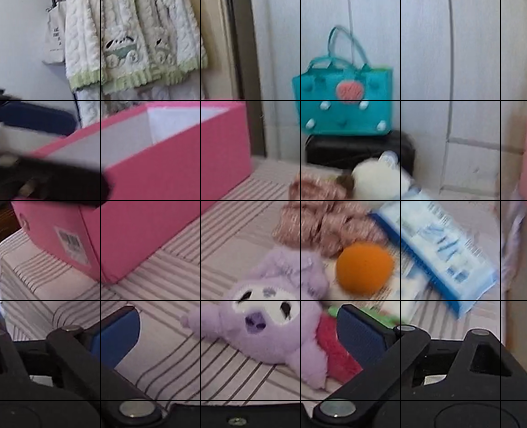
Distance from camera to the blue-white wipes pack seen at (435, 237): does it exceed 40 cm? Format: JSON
{"answer": false}
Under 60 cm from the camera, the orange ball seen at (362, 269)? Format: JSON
{"answer": true}
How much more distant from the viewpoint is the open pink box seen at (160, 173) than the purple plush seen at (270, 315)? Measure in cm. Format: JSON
{"answer_cm": 11.9}
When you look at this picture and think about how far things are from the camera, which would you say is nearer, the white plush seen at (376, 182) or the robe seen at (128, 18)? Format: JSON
{"answer": "white plush"}
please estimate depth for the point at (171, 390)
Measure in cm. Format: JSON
{"answer_cm": 20.5}
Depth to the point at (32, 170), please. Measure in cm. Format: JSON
{"answer_cm": 10.2}
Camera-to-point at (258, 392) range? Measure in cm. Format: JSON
{"answer_cm": 20.3}
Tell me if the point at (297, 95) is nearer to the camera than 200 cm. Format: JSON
{"answer": true}
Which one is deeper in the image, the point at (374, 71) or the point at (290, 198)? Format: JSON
{"answer": "point at (374, 71)"}
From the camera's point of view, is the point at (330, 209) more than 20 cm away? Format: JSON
{"answer": true}
